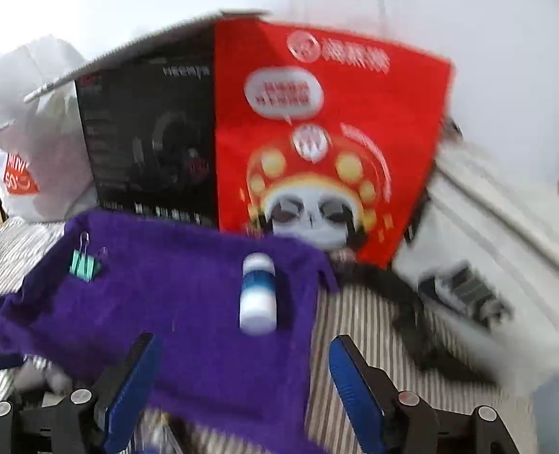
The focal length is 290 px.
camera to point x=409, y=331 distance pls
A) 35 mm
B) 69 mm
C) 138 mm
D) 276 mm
D)
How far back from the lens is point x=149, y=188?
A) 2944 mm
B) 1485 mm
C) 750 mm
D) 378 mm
D)
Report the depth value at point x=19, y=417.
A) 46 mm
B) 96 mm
A)
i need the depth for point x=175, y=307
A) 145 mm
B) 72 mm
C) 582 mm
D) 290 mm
D)
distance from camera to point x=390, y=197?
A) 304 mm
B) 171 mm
A)
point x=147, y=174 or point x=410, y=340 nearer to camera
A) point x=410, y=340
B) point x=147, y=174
A)
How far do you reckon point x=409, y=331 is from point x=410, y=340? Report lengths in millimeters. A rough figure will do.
10 mm
